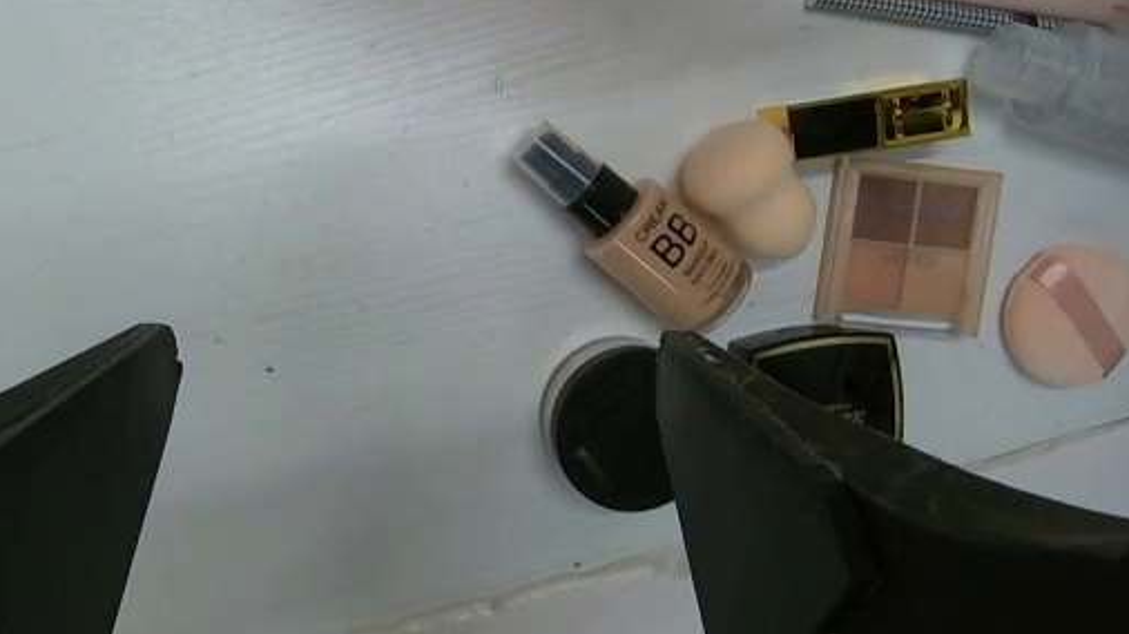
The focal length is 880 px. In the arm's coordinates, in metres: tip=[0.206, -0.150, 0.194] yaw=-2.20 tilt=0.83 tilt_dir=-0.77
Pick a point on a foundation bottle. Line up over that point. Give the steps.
Foundation bottle: pixel (654, 242)
Going straight down, the gripper lands at: (359, 261)
Gap right in the picture ≈ 0.102 m
Gap up in the picture ≈ 0.008 m
Picture right, in the arm's axes = (cos(yaw), sin(yaw)) = (cos(-2.20), sin(-2.20)) = (-0.589, -0.808)
Picture up, in the arm's axes = (-sin(yaw), cos(yaw)) = (0.808, -0.589)
Move = gap right * picture right + gap up * picture up = 0.102 * (-0.589, -0.808) + 0.008 * (0.808, -0.589) = (-0.054, -0.087) m
New position = tip + move = (0.206, -0.150) + (-0.054, -0.087) = (0.152, -0.237) m
Length of the move = sqrt((-0.054)^2 + (-0.087)^2) = 0.102 m
Lined up to begin with (within 0.02 m)? 0.102 >= 0.02, so no
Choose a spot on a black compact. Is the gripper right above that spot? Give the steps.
Black compact: pixel (844, 369)
Going straight down, the gripper lands at: (359, 261)
Gap right in the picture ≈ 0.187 m
Gap up in the picture ≈ -0.043 m
Picture right, in the arm's axes = (cos(yaw), sin(yaw)) = (cos(-2.20), sin(-2.20)) = (-0.589, -0.808)
Picture up, in the arm's axes = (-sin(yaw), cos(yaw)) = (0.808, -0.589)
Move = gap right * picture right + gap up * picture up = 0.187 * (-0.589, -0.808) + (-0.043) * (0.808, -0.589) = (-0.145, -0.126) m
New position = tip + move = (0.206, -0.150) + (-0.145, -0.126) = (0.061, -0.276) m
Length of the move = sqrt((-0.145)^2 + (-0.126)^2) = 0.192 m
Lined up (within 0.02 m)? 0.192 >= 0.02, so no
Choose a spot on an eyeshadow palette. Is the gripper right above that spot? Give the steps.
Eyeshadow palette: pixel (909, 224)
Going straight down, the gripper lands at: (359, 261)
Gap right in the picture ≈ 0.219 m
Gap up in the picture ≈ 0.013 m
Picture right, in the arm's axes = (cos(yaw), sin(yaw)) = (cos(-2.20), sin(-2.20)) = (-0.589, -0.808)
Picture up, in the arm's axes = (-sin(yaw), cos(yaw)) = (0.808, -0.589)
Move = gap right * picture right + gap up * picture up = 0.219 * (-0.589, -0.808) + 0.013 * (0.808, -0.589) = (-0.118, -0.185) m
New position = tip + move = (0.206, -0.150) + (-0.118, -0.185) = (0.088, -0.335) m
Length of the move = sqrt((-0.118)^2 + (-0.185)^2) = 0.219 m
Lined up (within 0.02 m)? 0.219 >= 0.02, so no
